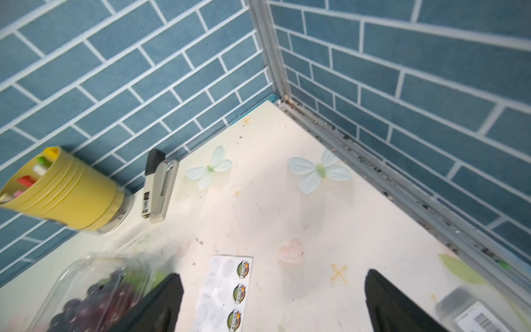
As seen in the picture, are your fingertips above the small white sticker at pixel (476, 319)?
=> Yes
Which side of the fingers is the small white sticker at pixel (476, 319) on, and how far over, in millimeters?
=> Right 206 mm
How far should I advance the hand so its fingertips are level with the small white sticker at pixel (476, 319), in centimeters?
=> Approximately 4 cm
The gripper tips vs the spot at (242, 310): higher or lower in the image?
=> Higher
